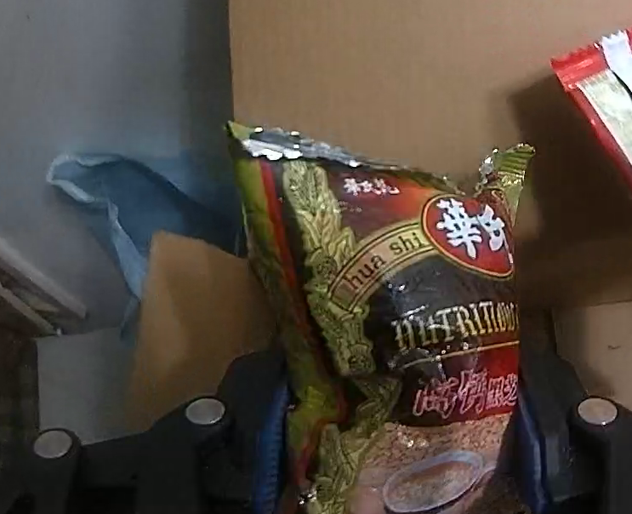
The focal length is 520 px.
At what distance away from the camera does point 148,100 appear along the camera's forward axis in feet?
1.174

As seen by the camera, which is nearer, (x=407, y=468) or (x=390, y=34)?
(x=407, y=468)

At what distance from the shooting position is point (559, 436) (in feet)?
0.239

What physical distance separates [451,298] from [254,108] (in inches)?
3.88

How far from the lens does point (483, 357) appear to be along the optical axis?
79 mm

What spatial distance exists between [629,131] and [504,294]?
63 millimetres

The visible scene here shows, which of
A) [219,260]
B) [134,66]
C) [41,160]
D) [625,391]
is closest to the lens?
[219,260]

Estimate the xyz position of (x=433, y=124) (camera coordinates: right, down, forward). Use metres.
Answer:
(0.034, -0.039, 0.148)

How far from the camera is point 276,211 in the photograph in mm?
81

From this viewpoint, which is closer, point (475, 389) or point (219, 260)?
point (475, 389)

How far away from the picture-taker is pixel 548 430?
74 mm

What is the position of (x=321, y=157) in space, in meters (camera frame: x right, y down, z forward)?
(0.001, -0.016, 0.083)

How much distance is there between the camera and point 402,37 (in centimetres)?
14.0

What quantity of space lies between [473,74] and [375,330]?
98mm

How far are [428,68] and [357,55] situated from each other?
0.83 inches

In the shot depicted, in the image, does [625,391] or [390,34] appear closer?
[390,34]

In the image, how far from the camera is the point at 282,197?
8.0 centimetres

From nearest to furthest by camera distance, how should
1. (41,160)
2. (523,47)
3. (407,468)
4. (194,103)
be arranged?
1. (407,468)
2. (523,47)
3. (194,103)
4. (41,160)

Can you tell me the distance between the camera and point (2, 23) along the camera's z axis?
0.958 ft

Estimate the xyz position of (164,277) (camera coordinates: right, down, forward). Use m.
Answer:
(-0.041, 0.006, 0.139)

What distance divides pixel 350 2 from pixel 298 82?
0.093 ft

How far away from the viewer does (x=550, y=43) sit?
0.134 metres

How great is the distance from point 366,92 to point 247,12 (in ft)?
0.145
